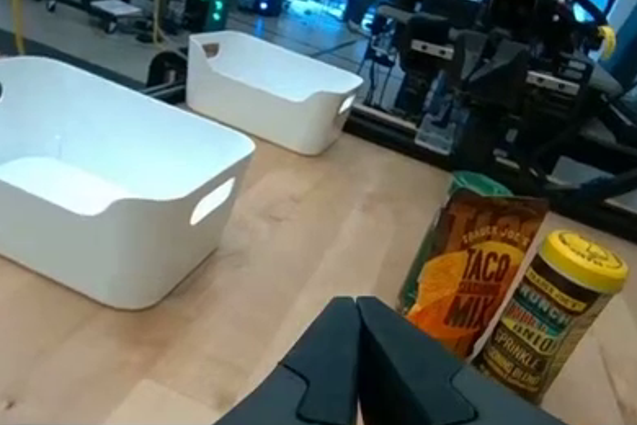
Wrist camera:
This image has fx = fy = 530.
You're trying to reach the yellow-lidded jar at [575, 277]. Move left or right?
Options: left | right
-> right
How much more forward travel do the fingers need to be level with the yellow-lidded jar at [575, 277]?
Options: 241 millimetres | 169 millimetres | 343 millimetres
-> 169 millimetres
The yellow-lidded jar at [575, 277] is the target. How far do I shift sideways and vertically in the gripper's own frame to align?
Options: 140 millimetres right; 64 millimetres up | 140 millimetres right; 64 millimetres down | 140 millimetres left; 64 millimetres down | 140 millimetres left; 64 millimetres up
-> 140 millimetres right; 64 millimetres down
